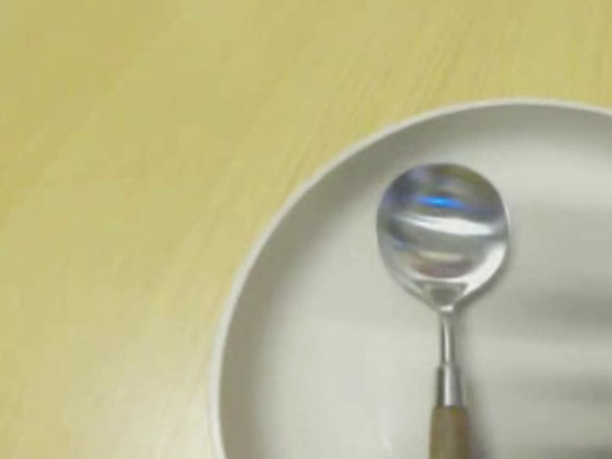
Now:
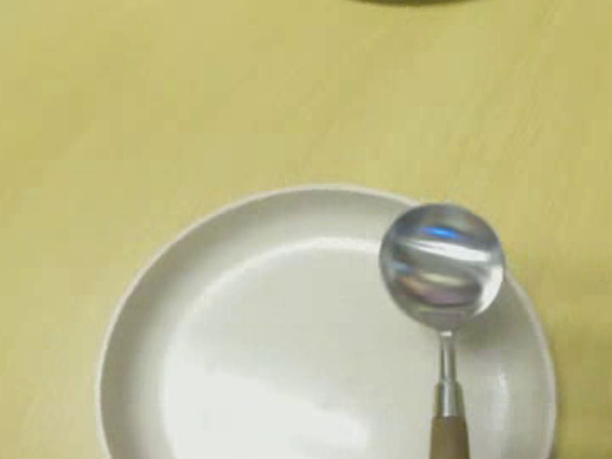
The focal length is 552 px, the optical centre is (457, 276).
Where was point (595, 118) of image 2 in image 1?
out of view
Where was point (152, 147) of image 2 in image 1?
[222, 88]
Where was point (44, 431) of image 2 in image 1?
out of view
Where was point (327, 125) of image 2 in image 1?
[455, 53]
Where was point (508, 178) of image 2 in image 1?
out of view
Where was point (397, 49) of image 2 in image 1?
out of view
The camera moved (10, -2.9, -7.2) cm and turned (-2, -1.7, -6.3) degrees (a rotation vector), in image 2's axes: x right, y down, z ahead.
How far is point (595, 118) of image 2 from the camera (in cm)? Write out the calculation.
Same point in image 1: out of view, so can't triangulate
Depth ≈ 34.3 cm
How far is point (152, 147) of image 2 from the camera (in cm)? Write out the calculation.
Same point in image 1: (222, 88)
Lens distortion: too large to triangulate
Depth ≈ 30.4 cm
